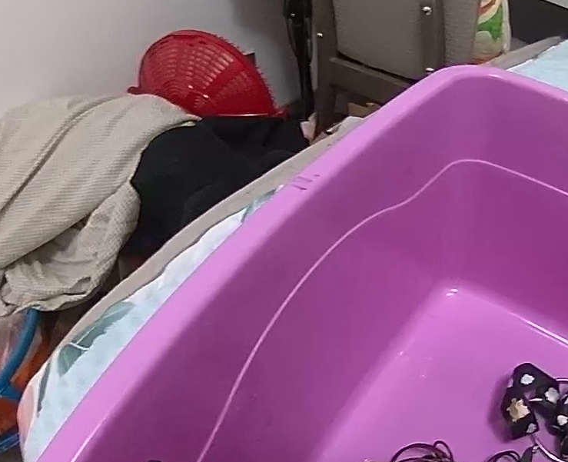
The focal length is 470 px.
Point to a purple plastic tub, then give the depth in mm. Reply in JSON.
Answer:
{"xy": [514, 87], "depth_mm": 258}

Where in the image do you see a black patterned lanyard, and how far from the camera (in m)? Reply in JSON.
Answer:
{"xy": [560, 417], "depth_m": 0.256}

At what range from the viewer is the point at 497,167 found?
0.292 meters

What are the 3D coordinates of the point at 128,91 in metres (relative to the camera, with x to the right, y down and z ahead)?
(-0.390, -0.360, 1.104)

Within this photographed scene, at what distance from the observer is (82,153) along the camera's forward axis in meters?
0.770

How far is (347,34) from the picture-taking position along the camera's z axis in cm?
92.9

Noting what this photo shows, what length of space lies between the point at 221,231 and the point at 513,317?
26.4cm

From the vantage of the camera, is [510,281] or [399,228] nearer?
[399,228]

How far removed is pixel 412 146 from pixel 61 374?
0.307m

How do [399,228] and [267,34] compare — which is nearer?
[399,228]

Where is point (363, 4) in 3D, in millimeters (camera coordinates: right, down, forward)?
(133, -444, 832)

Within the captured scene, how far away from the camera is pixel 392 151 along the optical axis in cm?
23.0

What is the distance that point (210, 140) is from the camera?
2.418ft

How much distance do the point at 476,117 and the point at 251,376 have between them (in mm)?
209

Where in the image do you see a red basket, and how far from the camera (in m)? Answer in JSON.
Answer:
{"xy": [199, 71], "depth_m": 0.941}

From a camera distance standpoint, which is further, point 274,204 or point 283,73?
point 283,73

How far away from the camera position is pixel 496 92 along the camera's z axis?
0.265m

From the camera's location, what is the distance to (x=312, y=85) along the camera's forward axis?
118.0 centimetres

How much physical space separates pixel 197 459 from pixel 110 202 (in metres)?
0.647

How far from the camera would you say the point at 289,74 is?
4.794 ft
